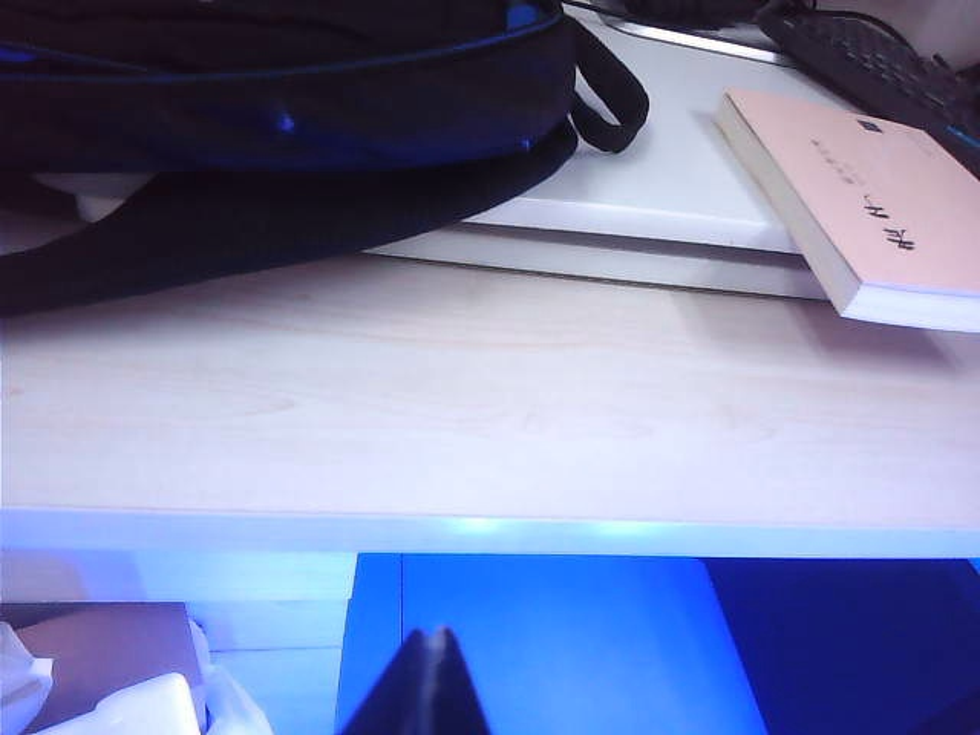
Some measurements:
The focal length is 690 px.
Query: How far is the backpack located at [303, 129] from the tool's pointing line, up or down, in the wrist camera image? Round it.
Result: Move 3cm up.
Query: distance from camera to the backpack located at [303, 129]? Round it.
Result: Roughly 25cm.
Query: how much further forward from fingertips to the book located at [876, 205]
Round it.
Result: 31cm or so.
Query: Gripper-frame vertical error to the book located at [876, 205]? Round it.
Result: It's 3cm down in the gripper's frame.
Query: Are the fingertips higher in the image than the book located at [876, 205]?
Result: No.
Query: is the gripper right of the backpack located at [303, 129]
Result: Yes.
